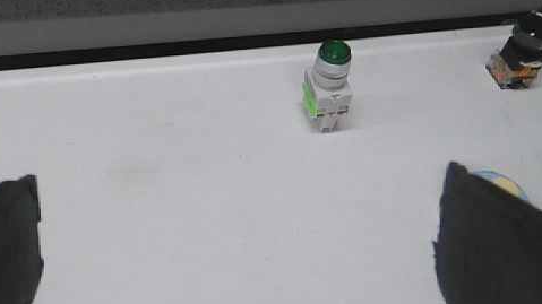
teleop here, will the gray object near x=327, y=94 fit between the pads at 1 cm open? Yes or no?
No.
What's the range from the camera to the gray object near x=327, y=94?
44 cm.
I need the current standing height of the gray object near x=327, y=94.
8 cm.
